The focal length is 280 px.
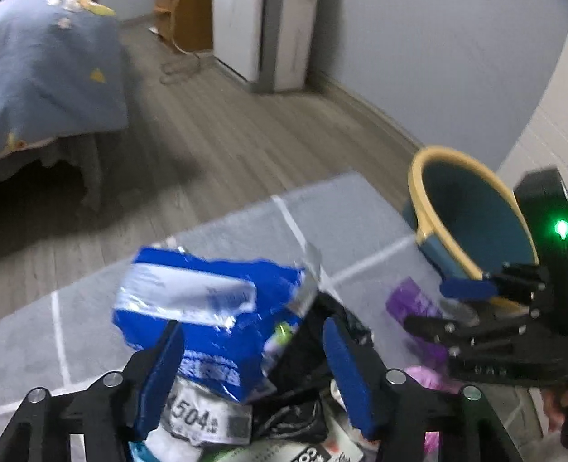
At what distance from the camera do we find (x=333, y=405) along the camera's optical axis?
0.521 ft

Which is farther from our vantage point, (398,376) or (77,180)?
(77,180)

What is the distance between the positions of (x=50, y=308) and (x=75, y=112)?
38.6 cm

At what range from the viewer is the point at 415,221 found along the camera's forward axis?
11.61 inches

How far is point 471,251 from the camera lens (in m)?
0.441

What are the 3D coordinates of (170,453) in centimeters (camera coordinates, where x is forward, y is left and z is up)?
(10.9, 6.1, -12.4)

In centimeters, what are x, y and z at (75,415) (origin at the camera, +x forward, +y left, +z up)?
(4.9, 5.8, -5.2)

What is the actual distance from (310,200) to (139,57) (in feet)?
4.969

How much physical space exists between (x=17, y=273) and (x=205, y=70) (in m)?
1.062

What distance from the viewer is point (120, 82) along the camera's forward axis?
1.361 feet

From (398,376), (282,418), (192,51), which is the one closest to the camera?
(398,376)

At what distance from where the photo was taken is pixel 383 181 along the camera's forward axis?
712 millimetres

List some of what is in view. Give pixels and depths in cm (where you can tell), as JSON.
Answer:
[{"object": "blue quilt", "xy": [5, 82]}, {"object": "white label", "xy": [204, 417], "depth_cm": 12.7}, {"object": "grey mat", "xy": [236, 222], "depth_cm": 27.0}, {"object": "crumpled blue wrapper", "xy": [209, 299], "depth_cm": 14.0}, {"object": "black bag", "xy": [300, 358], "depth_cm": 15.5}, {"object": "white appliance", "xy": [254, 18], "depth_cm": 69.0}]

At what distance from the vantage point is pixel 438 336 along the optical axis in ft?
0.520

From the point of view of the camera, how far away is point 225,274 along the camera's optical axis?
14.8cm

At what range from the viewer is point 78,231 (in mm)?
491

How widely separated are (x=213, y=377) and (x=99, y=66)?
0.542 meters

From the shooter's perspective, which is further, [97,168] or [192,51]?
[192,51]
